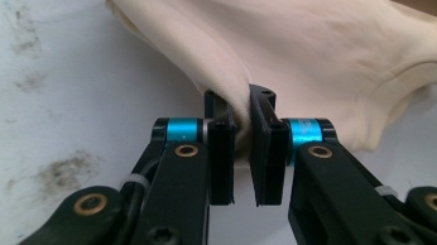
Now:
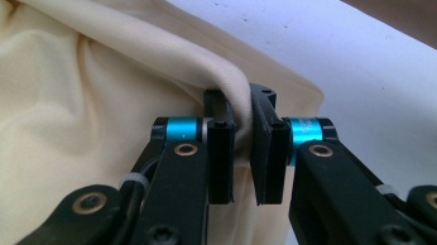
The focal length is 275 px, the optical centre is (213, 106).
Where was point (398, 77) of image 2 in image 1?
out of view
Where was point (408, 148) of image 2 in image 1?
out of view
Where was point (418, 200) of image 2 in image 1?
on the gripper
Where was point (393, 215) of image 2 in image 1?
on the gripper
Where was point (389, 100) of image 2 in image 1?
out of view
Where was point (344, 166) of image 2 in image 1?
on the gripper
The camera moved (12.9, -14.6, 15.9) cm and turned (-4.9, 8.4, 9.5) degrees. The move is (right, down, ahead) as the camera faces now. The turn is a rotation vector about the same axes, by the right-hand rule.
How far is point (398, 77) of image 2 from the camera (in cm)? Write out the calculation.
Match in image 1: out of view, so can't triangulate
Estimated depth ≈ 21.2 cm
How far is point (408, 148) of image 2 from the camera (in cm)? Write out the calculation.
Match in image 1: out of view, so can't triangulate
Estimated depth ≈ 17.4 cm
